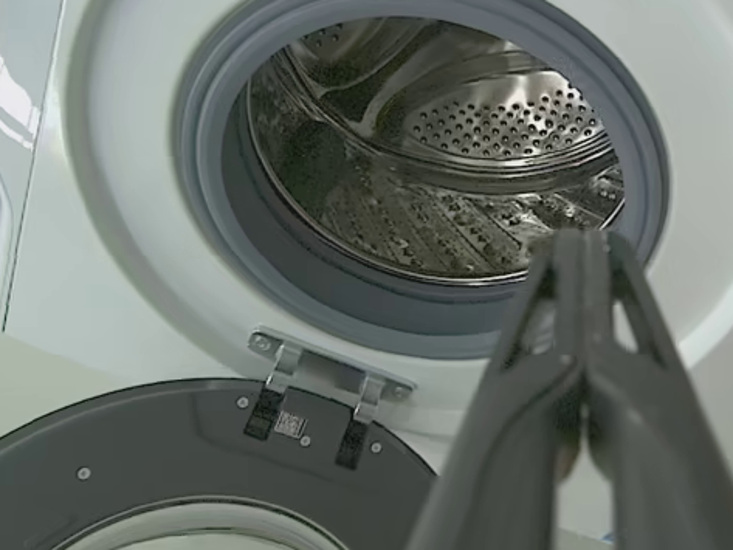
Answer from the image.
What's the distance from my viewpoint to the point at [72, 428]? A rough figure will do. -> approx. 0.62 meters
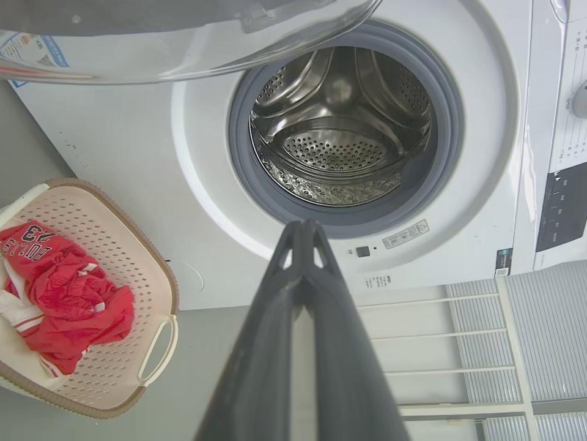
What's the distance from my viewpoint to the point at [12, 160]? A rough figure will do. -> approx. 0.47 meters
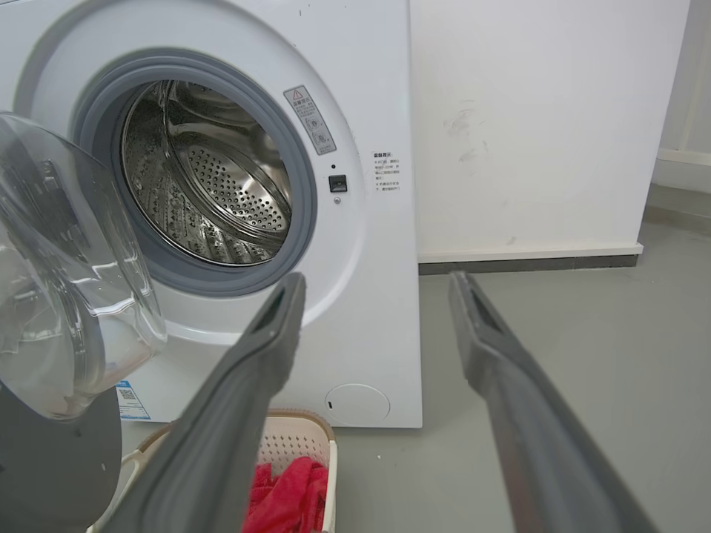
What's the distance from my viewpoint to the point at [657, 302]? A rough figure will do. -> approx. 0.92 meters
